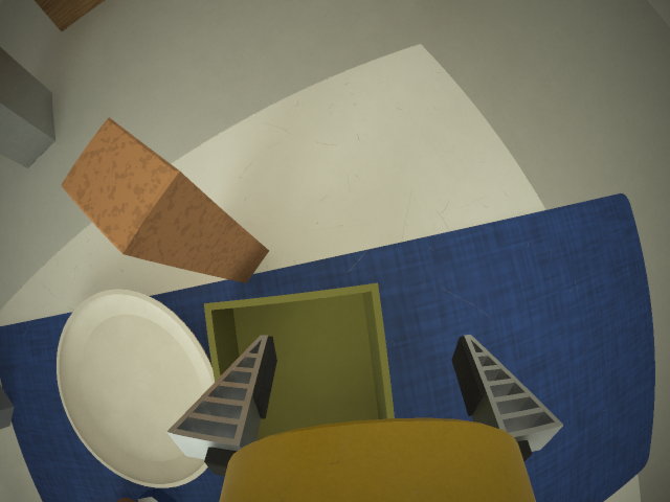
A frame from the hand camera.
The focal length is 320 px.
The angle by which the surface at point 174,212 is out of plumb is 0 degrees.
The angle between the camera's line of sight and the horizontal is 81 degrees.
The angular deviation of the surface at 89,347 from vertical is 89 degrees.
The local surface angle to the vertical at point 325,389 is 90 degrees.
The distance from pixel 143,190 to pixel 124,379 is 173 mm.
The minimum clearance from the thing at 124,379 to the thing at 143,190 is 39 mm.
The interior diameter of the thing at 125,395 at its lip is 130 mm.
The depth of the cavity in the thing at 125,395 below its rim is 11 mm.
